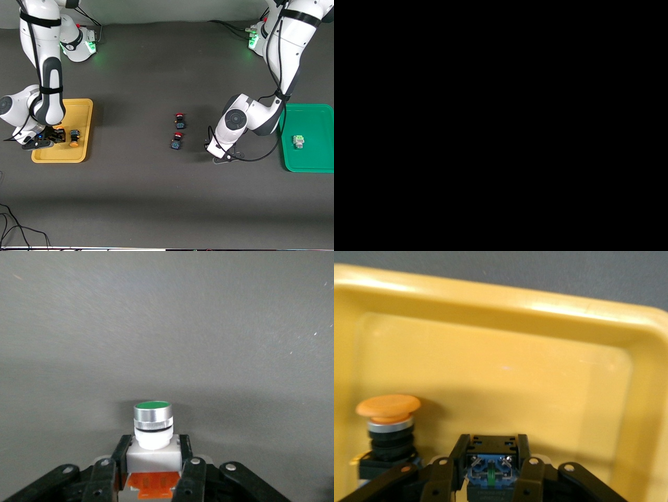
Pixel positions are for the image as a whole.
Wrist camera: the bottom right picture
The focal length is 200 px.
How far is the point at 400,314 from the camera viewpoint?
0.156 metres

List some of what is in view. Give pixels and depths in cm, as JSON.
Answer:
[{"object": "black-and-blue button", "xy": [491, 467], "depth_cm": 13.2}]

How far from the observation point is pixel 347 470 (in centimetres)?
16.7

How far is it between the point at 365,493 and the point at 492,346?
4.53 inches

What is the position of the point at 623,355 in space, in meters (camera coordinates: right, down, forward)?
(0.093, -0.017, 0.154)

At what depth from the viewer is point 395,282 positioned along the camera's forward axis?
0.127 metres

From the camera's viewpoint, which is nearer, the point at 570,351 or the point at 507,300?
the point at 507,300

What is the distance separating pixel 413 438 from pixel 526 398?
3.54 inches

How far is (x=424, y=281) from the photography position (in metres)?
0.127

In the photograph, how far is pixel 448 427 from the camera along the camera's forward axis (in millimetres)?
164

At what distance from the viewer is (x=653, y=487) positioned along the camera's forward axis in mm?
137

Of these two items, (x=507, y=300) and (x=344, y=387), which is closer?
(x=507, y=300)

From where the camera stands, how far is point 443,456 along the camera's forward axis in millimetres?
124

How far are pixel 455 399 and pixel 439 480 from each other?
0.246ft

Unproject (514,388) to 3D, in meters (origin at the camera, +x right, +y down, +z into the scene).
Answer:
(0.010, 0.009, 0.160)

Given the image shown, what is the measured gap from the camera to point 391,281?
0.127m

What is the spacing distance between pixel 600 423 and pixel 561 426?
0.101 feet
